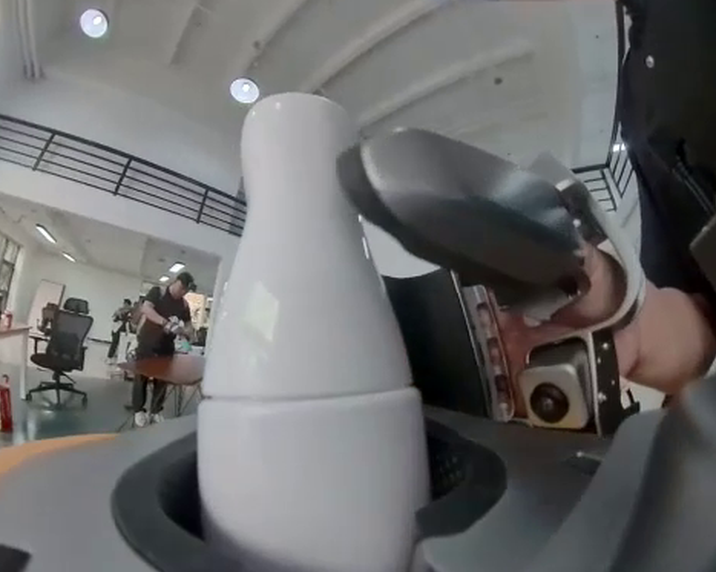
Looking through the camera, the surface at (197, 223) is about 4.6 m away.
From where the picture was taken, the surface at (111, 183) is about 2.9 m away.
From the lens, the surface at (476, 126) is about 6.2 m away.
Of the surface at (407, 91) and the surface at (181, 220), nearest the camera position is the surface at (181, 220).
The camera is separated from the surface at (241, 86) by 3.8 m.
From the viewpoint of this photo, the surface at (354, 101) is 5.8 m away.
